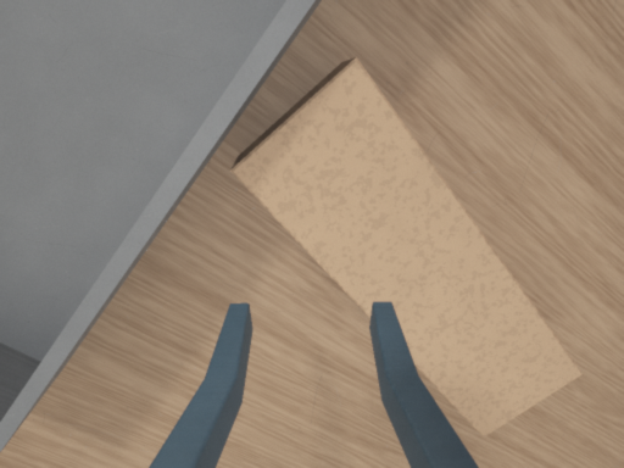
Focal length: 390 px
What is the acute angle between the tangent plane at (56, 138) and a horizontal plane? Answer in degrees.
0
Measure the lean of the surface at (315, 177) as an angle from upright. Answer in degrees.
90
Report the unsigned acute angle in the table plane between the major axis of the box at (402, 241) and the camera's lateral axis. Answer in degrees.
50
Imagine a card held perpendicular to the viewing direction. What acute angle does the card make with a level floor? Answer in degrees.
22
